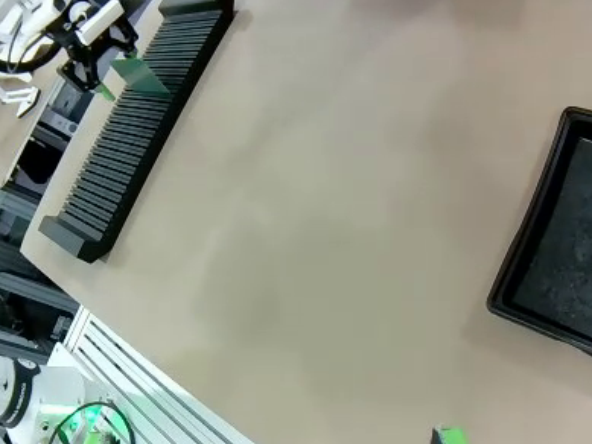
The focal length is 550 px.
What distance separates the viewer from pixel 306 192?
0.603 metres

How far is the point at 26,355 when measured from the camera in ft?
6.764

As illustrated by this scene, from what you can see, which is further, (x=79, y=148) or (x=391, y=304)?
(x=79, y=148)

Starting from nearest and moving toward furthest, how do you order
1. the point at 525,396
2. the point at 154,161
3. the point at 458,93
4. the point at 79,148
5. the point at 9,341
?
the point at 525,396, the point at 458,93, the point at 154,161, the point at 79,148, the point at 9,341

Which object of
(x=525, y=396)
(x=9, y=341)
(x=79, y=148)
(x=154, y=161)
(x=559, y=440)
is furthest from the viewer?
(x=9, y=341)

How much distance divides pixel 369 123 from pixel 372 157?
4.4 centimetres

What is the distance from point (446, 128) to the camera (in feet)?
1.732

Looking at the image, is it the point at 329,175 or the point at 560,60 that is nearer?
the point at 560,60

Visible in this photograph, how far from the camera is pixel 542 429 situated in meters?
0.366

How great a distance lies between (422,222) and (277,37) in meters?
0.387

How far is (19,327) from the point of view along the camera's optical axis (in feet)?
7.691

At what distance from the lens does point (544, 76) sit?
1.587 ft

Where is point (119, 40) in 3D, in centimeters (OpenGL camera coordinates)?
(-26.3, 28.3, -78.2)

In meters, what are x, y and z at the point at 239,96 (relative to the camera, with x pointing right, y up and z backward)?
(-0.076, 0.175, -0.749)

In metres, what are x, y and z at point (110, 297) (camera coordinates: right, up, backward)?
(-0.265, -0.105, -0.749)

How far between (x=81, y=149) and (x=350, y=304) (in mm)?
683

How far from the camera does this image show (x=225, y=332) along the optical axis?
23.33 inches

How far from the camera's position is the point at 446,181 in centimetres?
50.6

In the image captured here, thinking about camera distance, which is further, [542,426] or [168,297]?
[168,297]

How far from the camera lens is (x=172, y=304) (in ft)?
2.174

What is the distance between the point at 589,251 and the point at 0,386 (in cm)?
89.0

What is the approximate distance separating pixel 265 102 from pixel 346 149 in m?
0.166

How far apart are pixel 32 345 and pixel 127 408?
149.8 centimetres
